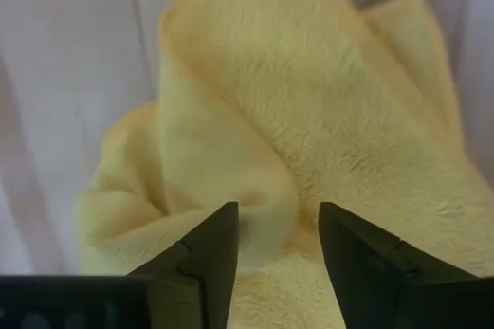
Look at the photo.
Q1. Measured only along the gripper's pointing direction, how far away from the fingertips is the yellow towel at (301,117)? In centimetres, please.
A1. 1.7

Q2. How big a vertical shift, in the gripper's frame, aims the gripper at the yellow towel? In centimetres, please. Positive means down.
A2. -3.1

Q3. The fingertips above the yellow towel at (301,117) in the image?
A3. no

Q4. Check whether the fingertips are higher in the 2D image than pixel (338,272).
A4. yes

